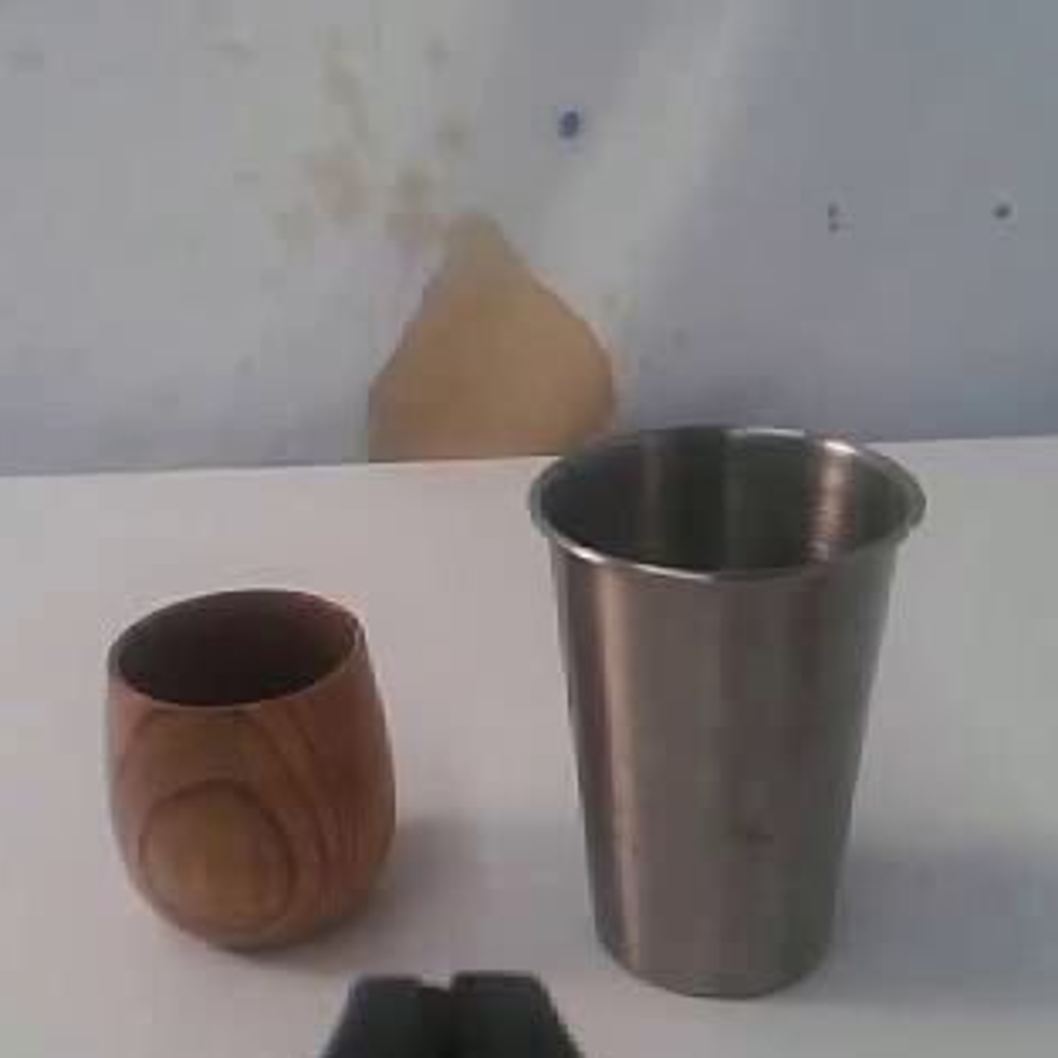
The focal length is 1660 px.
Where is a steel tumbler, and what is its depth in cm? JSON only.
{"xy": [725, 704], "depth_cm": 35.3}
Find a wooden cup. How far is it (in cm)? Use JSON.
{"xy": [245, 762], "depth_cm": 38.1}
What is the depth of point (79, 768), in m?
0.50
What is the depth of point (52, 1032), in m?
0.40
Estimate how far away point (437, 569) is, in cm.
61.9
